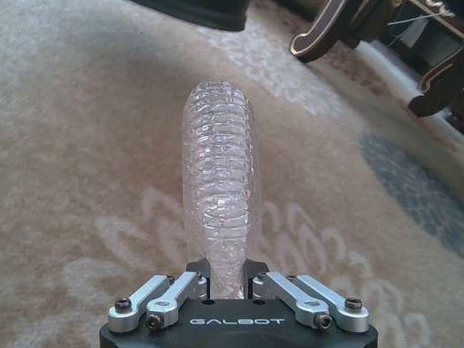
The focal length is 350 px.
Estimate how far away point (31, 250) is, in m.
0.22
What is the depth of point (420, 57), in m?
2.66
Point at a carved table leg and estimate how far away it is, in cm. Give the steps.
Location: (309, 45)
Opposite edges: (324, 8), (347, 26)
Size in the image = sqrt((347 - 324)**2 + (26 - 8)**2) = 29 px
Real size ~ 7.7 cm
Distance = focal length * real size / size in the image = 350 * 7.7 / 29 = 92.9 cm
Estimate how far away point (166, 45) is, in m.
0.55
